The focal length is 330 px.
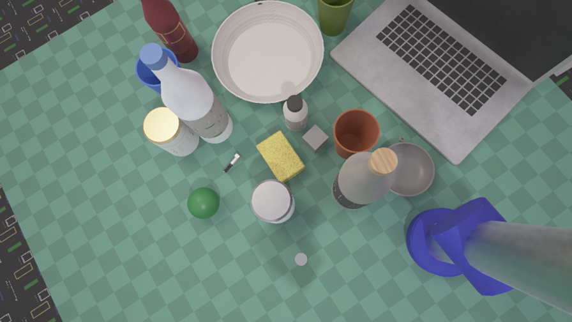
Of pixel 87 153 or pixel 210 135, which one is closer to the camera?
pixel 210 135

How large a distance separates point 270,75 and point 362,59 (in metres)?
0.203

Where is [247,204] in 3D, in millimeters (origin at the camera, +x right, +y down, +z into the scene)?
(-79, 89, 671)

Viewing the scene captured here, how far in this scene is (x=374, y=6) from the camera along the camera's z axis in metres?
0.746

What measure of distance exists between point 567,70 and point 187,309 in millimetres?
1925

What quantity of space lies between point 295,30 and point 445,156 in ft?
1.387

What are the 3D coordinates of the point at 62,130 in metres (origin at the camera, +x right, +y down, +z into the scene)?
(-0.500, -0.069, 0.732)

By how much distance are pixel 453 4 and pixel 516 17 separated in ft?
0.399

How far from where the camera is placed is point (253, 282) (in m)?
0.638

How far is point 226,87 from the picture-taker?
678 mm

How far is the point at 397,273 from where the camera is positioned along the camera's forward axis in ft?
2.050

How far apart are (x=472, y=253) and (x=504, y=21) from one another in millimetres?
477

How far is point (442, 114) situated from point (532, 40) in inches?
7.93

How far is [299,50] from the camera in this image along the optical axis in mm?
731

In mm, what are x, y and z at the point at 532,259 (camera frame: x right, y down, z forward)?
(218, 87, 289)

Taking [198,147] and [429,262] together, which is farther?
[198,147]

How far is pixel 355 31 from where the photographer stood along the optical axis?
72.3cm

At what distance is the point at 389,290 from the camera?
620mm

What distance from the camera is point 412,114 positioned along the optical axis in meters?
0.676

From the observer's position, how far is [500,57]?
68.1 cm
